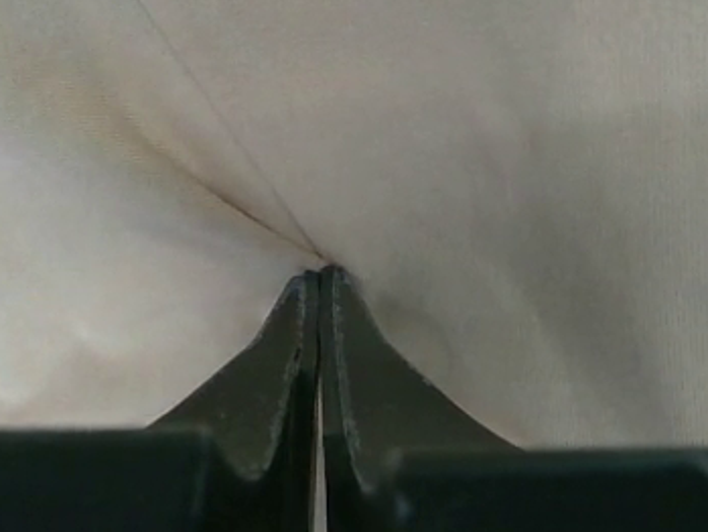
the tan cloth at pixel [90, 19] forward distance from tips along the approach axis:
2.9 centimetres
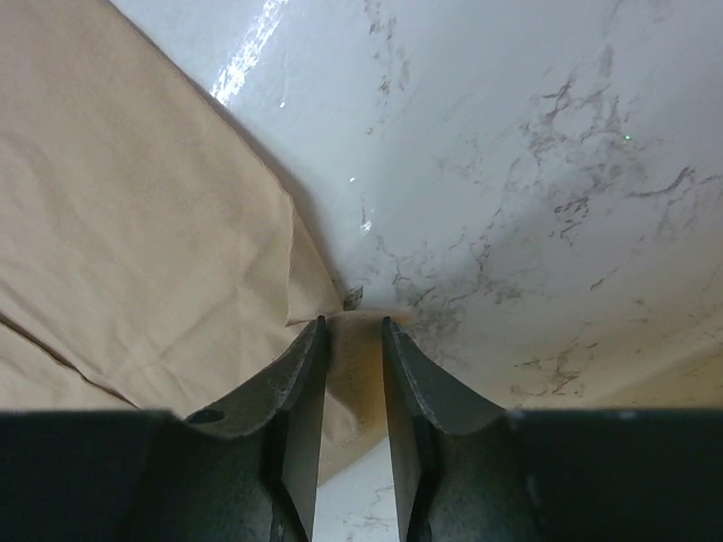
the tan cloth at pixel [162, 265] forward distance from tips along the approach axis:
3.1 centimetres
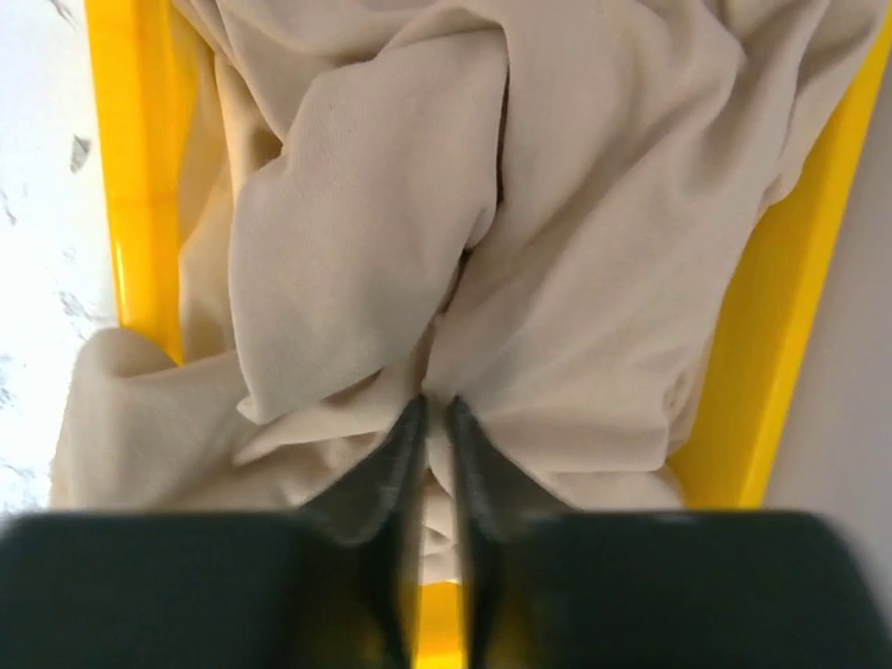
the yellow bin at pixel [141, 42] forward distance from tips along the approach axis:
6.7 centimetres
